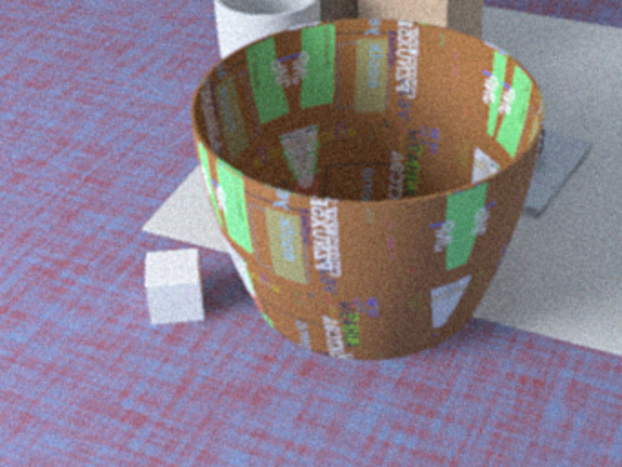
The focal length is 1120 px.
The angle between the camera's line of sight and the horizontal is 38°.
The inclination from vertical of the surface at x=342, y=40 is 3°.
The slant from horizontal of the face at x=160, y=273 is 0°.
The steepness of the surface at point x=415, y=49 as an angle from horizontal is 85°.
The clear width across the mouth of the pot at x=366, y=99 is 8 inches.
